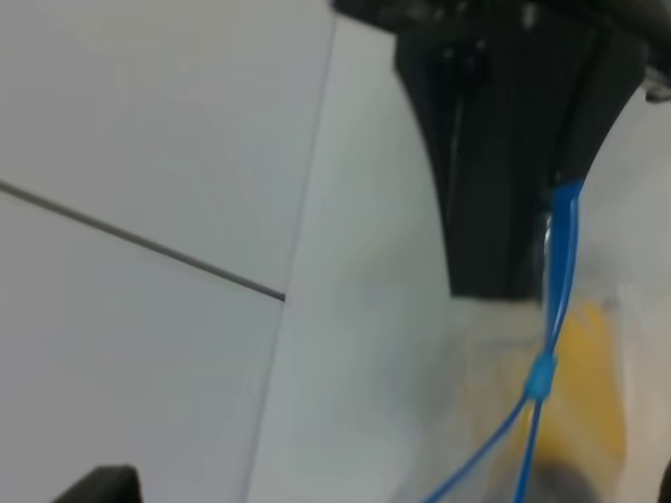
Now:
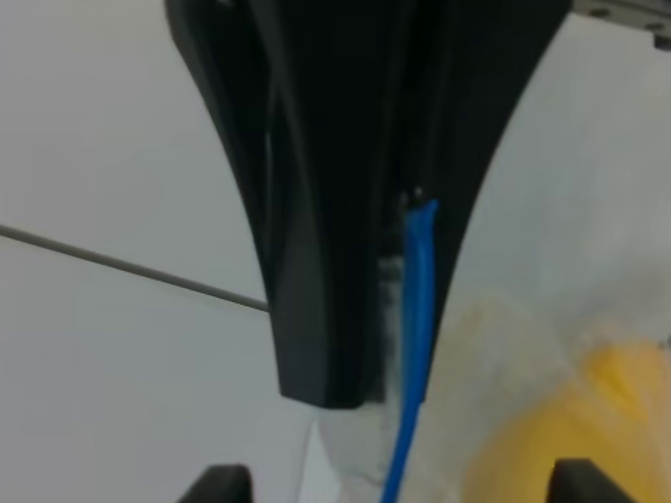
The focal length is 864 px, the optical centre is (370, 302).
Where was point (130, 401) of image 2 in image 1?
[133, 283]
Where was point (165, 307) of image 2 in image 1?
[165, 199]
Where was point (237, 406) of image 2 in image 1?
[224, 295]
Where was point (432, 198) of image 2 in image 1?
moved
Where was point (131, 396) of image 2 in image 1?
[134, 279]
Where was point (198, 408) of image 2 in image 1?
[191, 294]
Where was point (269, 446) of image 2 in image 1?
[250, 333]
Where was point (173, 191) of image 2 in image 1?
[177, 91]
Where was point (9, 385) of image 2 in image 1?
[27, 260]
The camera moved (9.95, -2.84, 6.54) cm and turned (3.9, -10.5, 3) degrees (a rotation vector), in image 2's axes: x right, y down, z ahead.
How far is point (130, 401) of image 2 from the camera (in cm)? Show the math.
In image 1: (133, 283)
Lens distortion: small
Corrected for the turn = (133, 283) rotated by (-3.9, 10.5, -3) degrees = (298, 350)
Shift in x = 298 - 130 = 168 px
Pixels from centre = 298 - 370 = -72 px
Depth = (focal length * move right - pixels from centre * move ahead) / shift = (864 * 9.95 - (-72) * 6.54) / 168 = (8596.8 - (-470.88)) / 168 = 9067.68 / 168 = 54.0 cm
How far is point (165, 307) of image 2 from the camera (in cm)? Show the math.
In image 1: (165, 199)
Lens distortion: small
Corrected for the turn = (165, 199) rotated by (-3.9, 10.5, -3) degrees = (324, 267)
Shift in x = 324 - 165 = 159 px
Pixels from centre = 324 - 370 = -46 px
Depth = (focal length * move right - pixels from centre * move ahead) / shift = (864 * 9.95 - (-46) * 6.54) / 159 = (8596.8 - (-300.84)) / 159 = 8897.64 / 159 = 56.0 cm
